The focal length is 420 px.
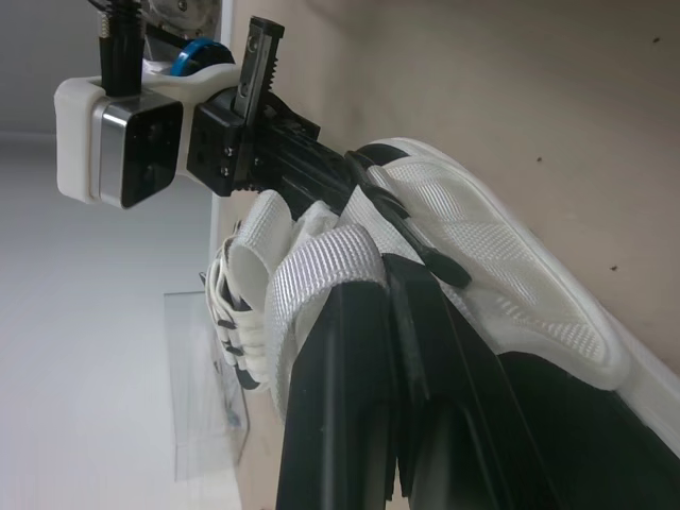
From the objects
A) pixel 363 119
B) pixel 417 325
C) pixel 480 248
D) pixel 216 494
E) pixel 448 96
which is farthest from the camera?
pixel 216 494

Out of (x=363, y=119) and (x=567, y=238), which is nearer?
(x=567, y=238)

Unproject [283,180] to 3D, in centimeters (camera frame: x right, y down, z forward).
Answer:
(-3.1, -3.6, 21.2)

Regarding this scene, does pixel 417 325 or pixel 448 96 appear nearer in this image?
pixel 417 325

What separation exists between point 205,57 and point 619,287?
0.229 meters

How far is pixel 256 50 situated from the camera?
0.635 feet

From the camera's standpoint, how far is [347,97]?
288mm

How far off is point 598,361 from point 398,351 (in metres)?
0.062

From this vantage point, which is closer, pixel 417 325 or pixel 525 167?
pixel 417 325

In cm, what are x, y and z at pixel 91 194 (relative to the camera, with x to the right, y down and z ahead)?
(-10.5, -2.3, 17.3)

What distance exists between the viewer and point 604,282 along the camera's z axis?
0.129 m

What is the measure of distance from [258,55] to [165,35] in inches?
3.31

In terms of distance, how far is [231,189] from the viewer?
21.5cm

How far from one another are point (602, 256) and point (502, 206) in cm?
3.7

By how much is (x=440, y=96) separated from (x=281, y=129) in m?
0.080

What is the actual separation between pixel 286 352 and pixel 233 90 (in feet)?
0.559

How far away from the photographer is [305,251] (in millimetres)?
89

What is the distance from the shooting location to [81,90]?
0.157 meters

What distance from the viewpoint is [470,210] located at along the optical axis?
145 mm

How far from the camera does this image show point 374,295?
72 millimetres

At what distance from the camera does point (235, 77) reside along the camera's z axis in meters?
0.221

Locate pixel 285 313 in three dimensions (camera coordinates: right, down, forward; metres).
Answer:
(-0.012, 0.013, 0.085)

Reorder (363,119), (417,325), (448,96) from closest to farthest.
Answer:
1. (417,325)
2. (448,96)
3. (363,119)
